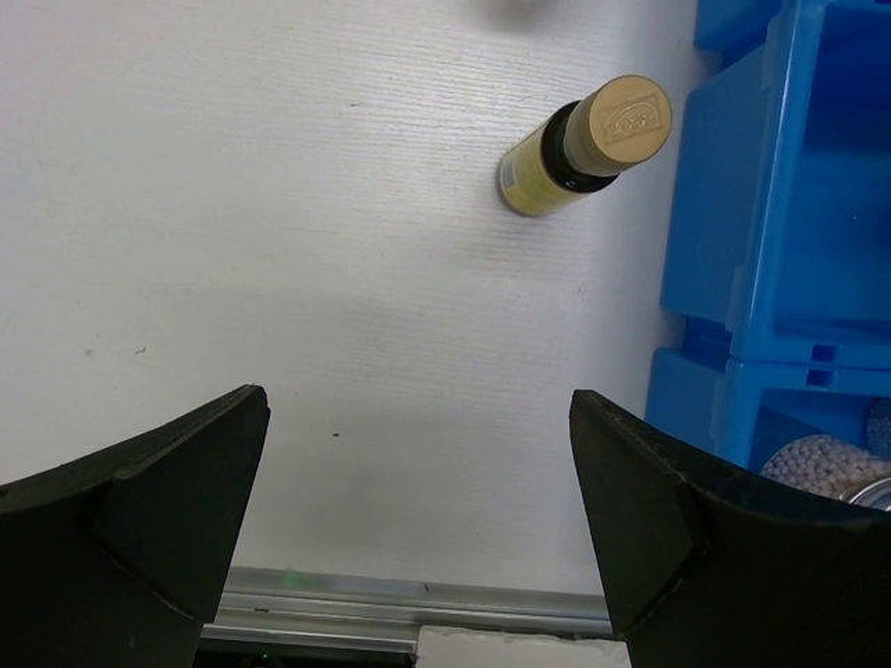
side shift to align with the slim brown bottle located at (585, 146) (inches): right 2.2
fingers to the slim brown bottle located at (585, 146) forward along the gripper's axis (inches): 3.3
